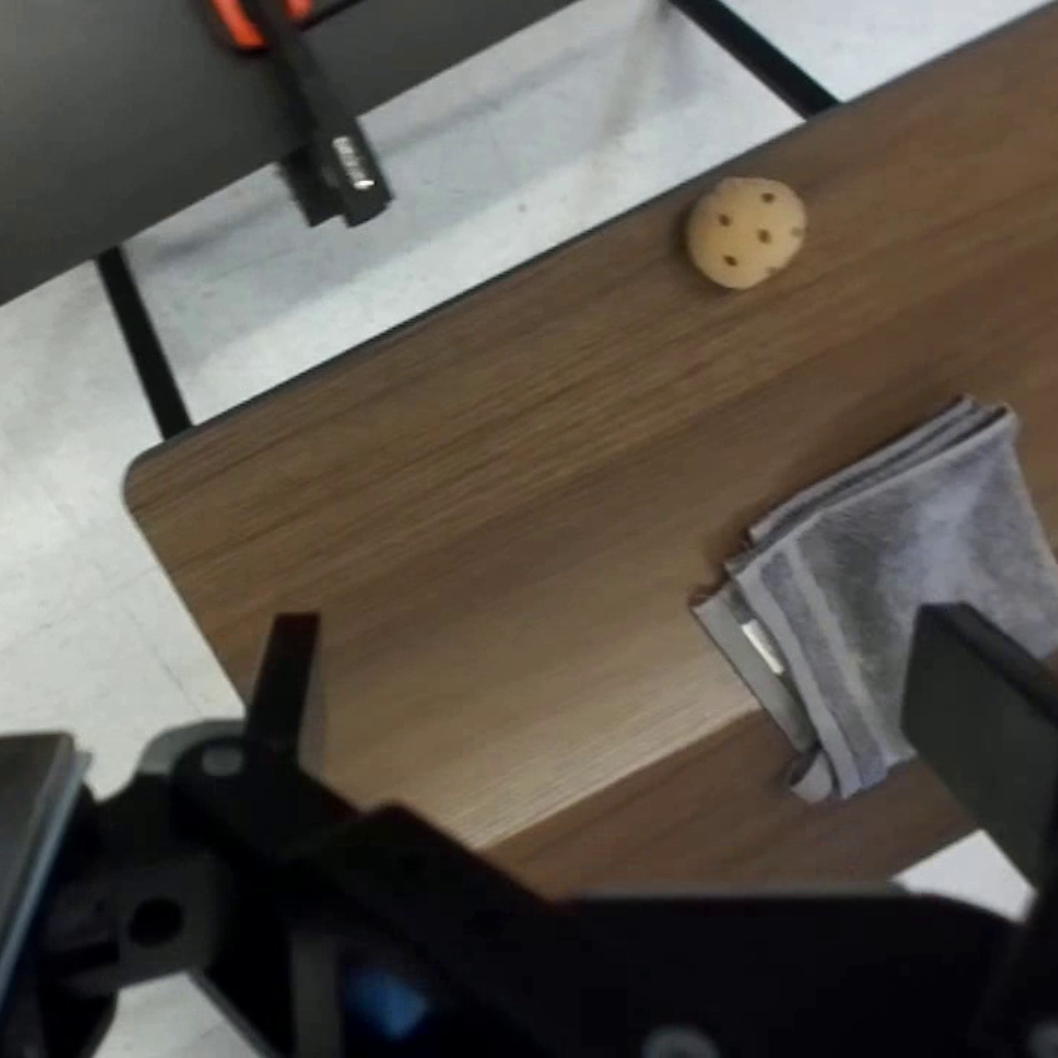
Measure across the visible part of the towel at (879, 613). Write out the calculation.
True size: about 18.6 cm
Edges: (752, 688), (1038, 520)
Apparent size = sqrt((1038 - 752)^2 + (688 - 520)^2) = 332 px
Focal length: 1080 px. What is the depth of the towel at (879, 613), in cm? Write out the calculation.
Depth = focal length * true size / apparent size = 1080 * 18.6 / 332 = 60.5 cm
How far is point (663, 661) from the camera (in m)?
0.60
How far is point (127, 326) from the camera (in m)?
1.12
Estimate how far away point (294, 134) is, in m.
0.41
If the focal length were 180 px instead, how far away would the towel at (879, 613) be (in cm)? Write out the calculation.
Depth = focal length * true size / apparent size = 180 * 18.6 / 332 = 10.1 cm
